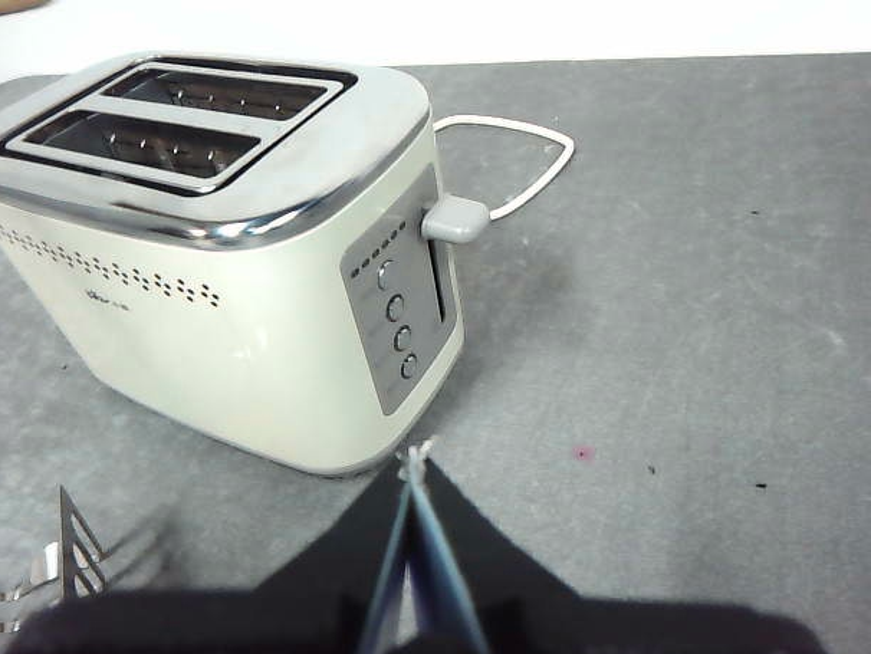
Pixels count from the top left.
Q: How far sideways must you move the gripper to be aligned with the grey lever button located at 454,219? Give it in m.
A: 0.016 m right
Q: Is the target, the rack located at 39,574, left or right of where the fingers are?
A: Left
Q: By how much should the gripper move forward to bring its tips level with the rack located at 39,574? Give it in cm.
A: 16.8 cm
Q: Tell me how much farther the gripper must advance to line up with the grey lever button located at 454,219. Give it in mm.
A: 196 mm
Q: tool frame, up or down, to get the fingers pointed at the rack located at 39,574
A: Down
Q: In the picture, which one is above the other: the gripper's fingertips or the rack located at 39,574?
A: The gripper's fingertips
